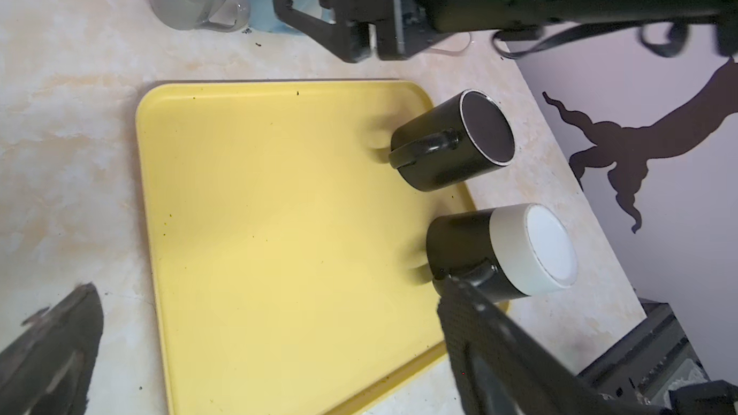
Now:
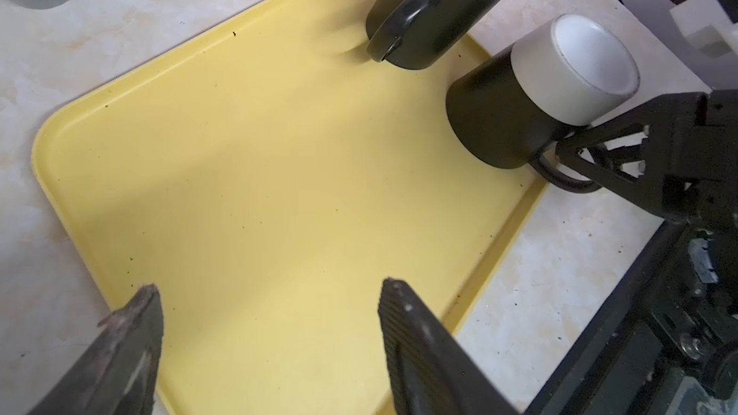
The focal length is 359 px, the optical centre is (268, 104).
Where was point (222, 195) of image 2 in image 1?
[268, 226]
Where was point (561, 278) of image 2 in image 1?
hidden
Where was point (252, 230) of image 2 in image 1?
[283, 263]
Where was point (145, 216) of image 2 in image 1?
[212, 221]
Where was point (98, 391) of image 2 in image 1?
on the gripper
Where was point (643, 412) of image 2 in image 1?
out of view
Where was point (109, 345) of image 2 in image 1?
on the gripper
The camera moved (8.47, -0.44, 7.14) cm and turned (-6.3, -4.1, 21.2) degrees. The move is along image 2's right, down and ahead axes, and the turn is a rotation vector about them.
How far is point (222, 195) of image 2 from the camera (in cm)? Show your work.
Same point in image 1: (268, 226)
Lens distortion: small
Corrected for the turn = (268, 226) rotated by (6.3, 4.1, -21.2) degrees = (329, 172)
Parallax in x = 329 − 222 = 107 px
Pixels from centre = 329 − 268 = 61 px
Depth = (focal length × move right − pixels from centre × move ahead) ÷ parallax = (359 × 8.47 − 61 × 7.14) ÷ 107 = (3040.73 − 435.54) ÷ 107 = 2605.19 ÷ 107 = 24.3 cm
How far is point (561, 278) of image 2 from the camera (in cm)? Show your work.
Same point in image 1: hidden, so can't triangulate
Depth ≈ 28.4 cm
